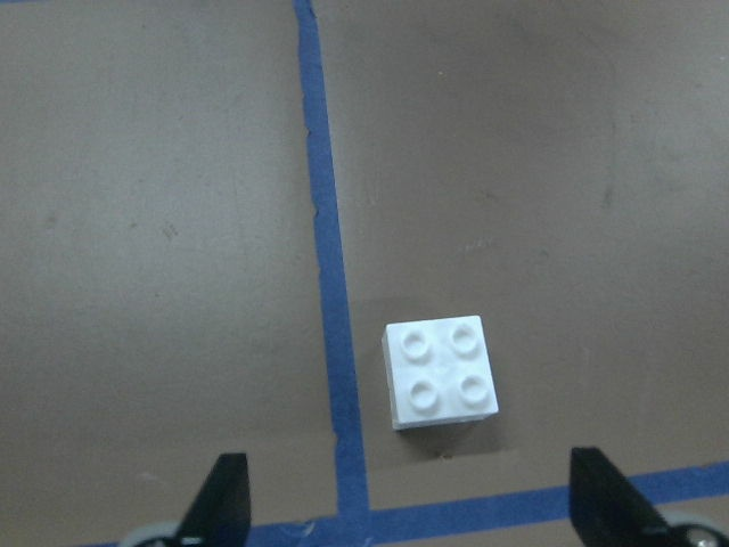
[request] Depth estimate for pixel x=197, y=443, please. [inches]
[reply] 7.0 in
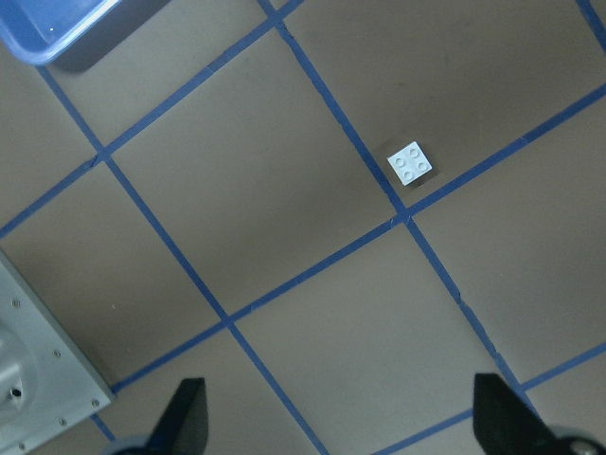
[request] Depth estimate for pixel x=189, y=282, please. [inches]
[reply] 20.2 in
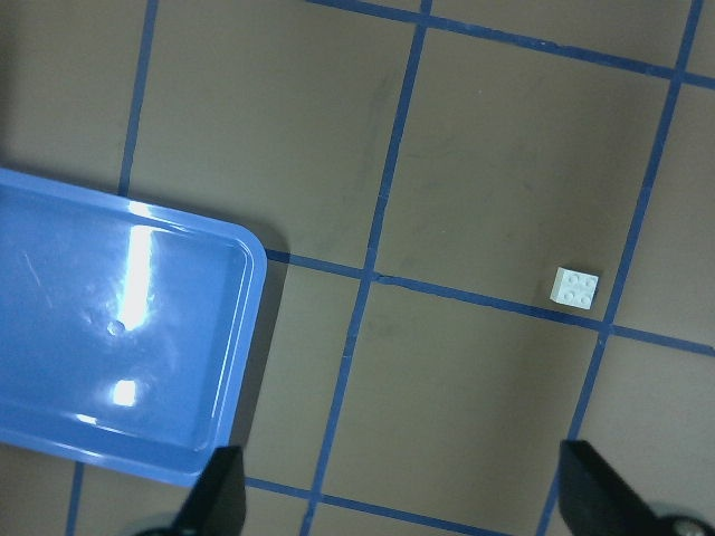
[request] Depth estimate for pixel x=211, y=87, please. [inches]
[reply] 18.9 in
